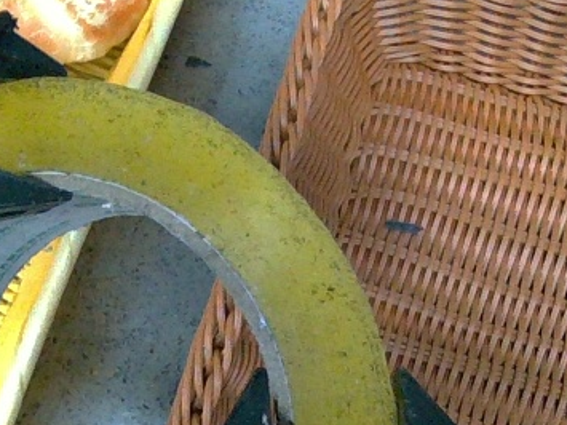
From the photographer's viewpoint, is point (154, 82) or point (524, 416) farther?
point (154, 82)

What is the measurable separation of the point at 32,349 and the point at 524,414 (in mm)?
198

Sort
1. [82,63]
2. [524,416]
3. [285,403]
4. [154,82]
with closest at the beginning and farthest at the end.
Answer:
[285,403] → [524,416] → [82,63] → [154,82]

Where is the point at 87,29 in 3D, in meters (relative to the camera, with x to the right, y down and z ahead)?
(-0.086, -0.080, 0.279)

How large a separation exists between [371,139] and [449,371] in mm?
111

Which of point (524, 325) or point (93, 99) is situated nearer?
point (93, 99)

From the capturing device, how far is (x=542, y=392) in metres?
0.268

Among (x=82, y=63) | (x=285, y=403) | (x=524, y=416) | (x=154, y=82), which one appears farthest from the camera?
(x=154, y=82)

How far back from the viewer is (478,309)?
0.278 metres

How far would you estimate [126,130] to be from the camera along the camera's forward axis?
9.5 centimetres

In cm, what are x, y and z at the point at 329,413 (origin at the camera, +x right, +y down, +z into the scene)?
(0.7, 2.9, 9.0)

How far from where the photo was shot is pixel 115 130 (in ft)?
0.312

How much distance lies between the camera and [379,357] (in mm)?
92

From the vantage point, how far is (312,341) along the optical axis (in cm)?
9.1

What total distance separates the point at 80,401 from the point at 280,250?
212 mm

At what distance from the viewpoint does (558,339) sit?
27.6 centimetres

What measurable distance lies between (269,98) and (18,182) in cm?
24.4

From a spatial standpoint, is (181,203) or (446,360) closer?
(181,203)

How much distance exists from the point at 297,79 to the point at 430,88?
0.289 feet

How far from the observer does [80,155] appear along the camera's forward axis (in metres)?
0.094

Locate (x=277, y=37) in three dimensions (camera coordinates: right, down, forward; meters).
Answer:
(-0.004, -0.091, 0.338)

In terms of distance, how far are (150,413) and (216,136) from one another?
204 millimetres

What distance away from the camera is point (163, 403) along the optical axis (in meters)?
0.271
